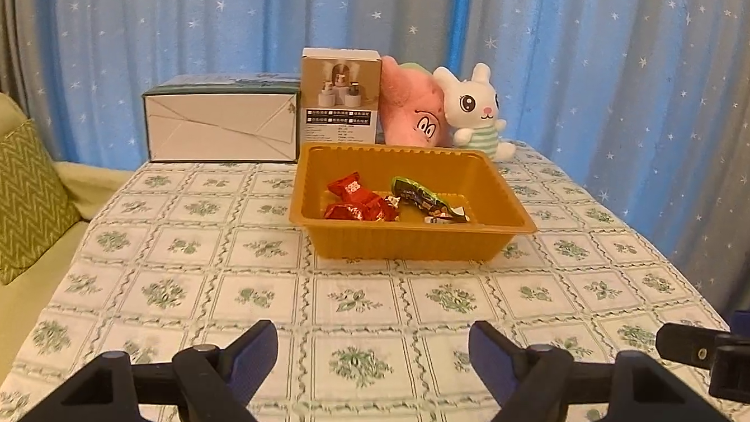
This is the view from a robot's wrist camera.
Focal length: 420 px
[request] teleop here, will the orange tray fit between the pads at 50 centimetres open?
[reply] yes
[request] Given the orange tray and the counter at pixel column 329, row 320, return the one farther from the camera.
[reply] the orange tray
[request] What distance separates the snacks from the camera? Round it. Write numbers in words.
[reply] fifty-six centimetres
